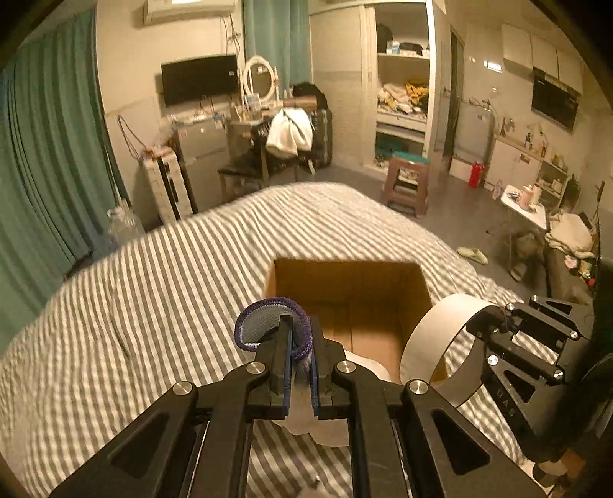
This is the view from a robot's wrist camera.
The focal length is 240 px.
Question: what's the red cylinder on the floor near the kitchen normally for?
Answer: putting out fires

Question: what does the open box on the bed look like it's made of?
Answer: It looks like brown cardboard.

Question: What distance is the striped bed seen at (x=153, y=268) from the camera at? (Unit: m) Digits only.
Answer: 0.40

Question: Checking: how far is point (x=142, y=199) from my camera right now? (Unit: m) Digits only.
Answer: 1.80

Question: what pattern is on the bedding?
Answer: dark and white stripes

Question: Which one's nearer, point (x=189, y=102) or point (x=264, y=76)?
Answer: point (x=189, y=102)

